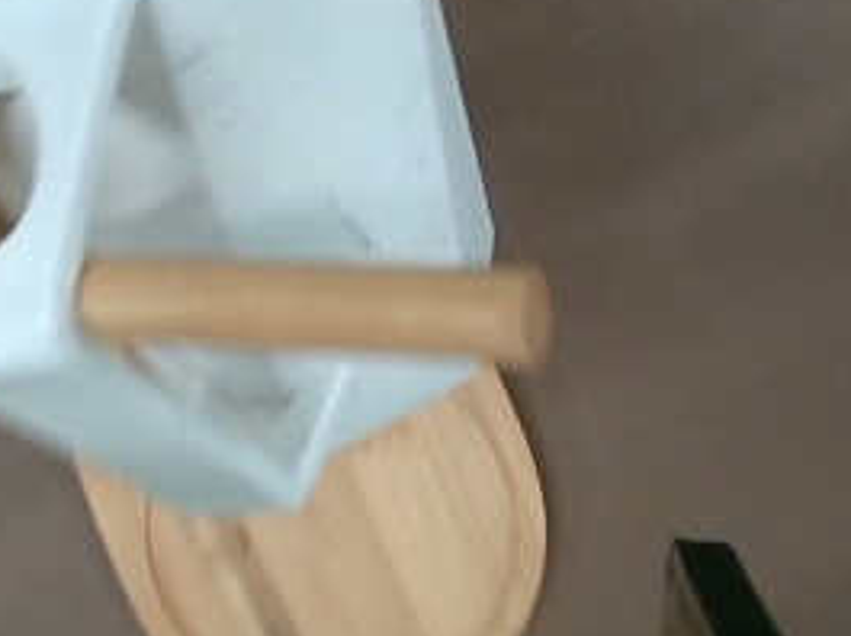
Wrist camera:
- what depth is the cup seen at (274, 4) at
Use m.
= 0.155
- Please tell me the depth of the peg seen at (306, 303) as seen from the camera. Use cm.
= 12.7
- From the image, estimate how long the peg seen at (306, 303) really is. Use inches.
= 2.0
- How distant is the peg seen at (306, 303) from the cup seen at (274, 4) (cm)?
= 4.4
